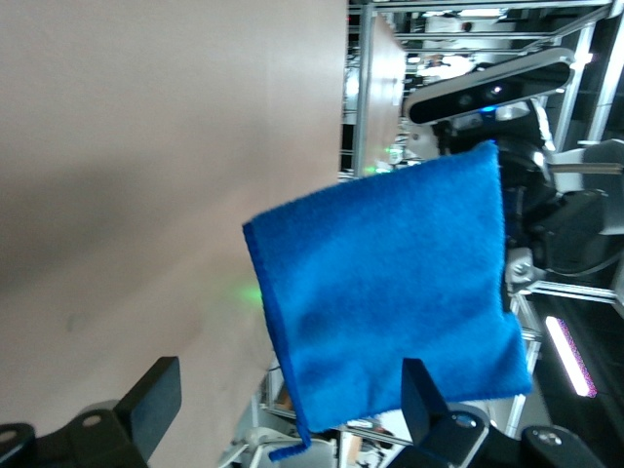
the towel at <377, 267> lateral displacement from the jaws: 4 centimetres right
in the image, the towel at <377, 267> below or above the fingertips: Above
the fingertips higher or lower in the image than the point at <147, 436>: Higher
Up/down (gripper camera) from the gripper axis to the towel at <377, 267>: Up
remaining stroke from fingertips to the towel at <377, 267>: 4 centimetres
